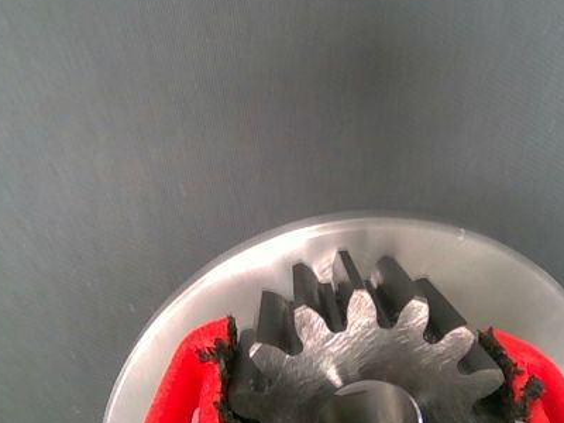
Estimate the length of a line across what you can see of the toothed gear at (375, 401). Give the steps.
Actual span ~ 3.9 cm
Edge pixels: (235, 381), (493, 418)
Apparent span = sqrt((493 - 235)**2 + (418 - 381)**2) = 261 px
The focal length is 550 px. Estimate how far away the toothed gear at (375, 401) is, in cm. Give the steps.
Depth = focal length * actual span / apparent span = 550 * 3.9 / 261 = 8.2 cm
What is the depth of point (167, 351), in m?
0.13
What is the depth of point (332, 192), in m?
0.13
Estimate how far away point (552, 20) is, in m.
0.12
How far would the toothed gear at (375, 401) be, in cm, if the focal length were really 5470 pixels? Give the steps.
Depth = focal length * actual span / apparent span = 5470 * 3.9 / 261 = 81.7 cm
